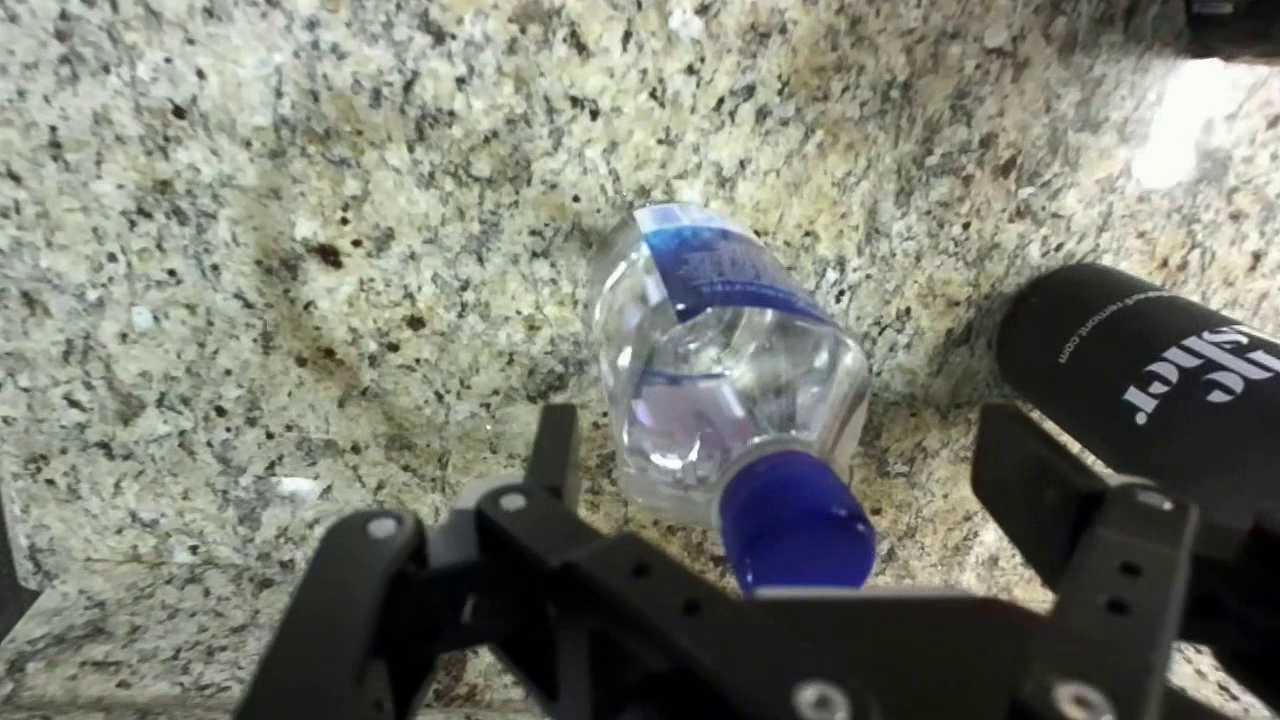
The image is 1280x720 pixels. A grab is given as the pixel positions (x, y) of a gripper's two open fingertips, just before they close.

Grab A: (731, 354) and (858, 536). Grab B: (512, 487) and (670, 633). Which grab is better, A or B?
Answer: A

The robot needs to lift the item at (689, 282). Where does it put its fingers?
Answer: [[608, 501], [919, 439]]

